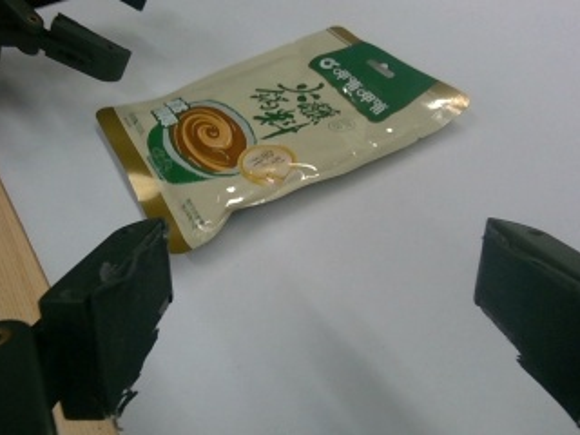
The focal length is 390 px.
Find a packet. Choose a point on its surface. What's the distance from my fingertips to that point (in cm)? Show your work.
Where the fingertips would meet: pixel (320, 247), depth ≈ 11.2 cm
Packet: pixel (269, 127), depth ≈ 21.8 cm
Ahead = object depth - fingertip depth = 21.8 - 11.2 = 10.6 cm
Right of the fingertips ≈ -2.0 cm
Down from the fingertips ≈ -5.9 cm
Total distance = √(ahead² + right² + down²) = √(10.6² + (-2.0)² + (-5.9)²) = 12.3 cm
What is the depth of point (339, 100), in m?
0.237
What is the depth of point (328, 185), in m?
0.209
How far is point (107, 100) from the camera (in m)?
0.257
